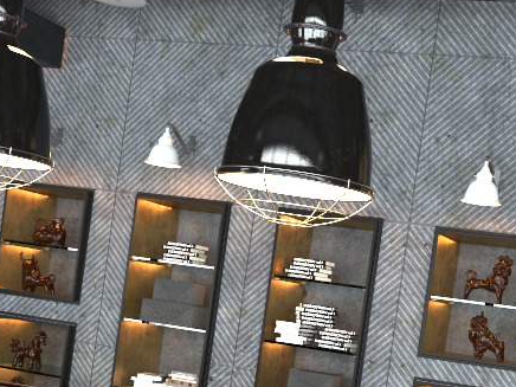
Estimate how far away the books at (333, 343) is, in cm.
712.5
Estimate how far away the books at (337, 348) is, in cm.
714.7
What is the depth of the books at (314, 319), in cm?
716.8
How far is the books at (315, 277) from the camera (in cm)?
721.0
